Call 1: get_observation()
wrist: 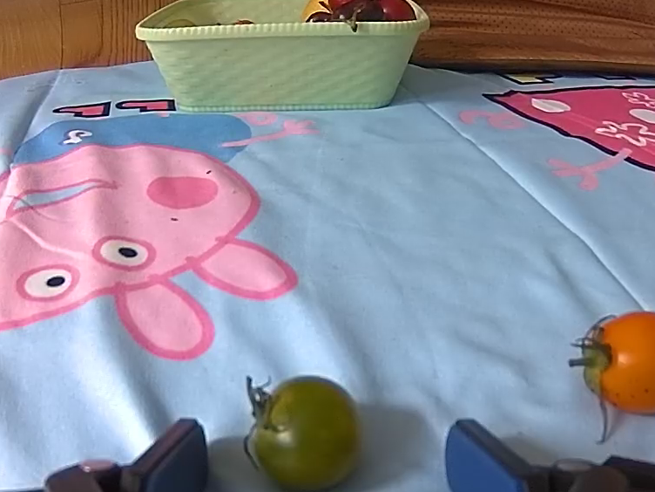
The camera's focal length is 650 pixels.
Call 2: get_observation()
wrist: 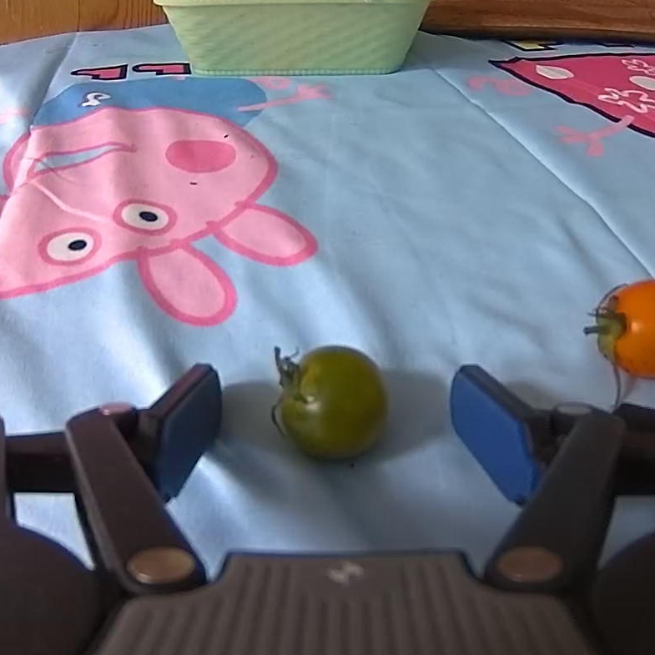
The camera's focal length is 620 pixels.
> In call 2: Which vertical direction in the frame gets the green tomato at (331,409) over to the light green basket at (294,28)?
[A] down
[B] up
B
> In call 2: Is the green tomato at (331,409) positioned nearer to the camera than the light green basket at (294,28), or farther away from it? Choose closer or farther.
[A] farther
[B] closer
B
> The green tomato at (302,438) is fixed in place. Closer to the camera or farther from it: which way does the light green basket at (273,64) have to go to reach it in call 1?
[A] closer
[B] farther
A
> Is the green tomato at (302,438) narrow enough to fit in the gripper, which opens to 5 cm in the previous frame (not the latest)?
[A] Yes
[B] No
A
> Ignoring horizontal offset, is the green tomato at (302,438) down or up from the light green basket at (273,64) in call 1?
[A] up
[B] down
B
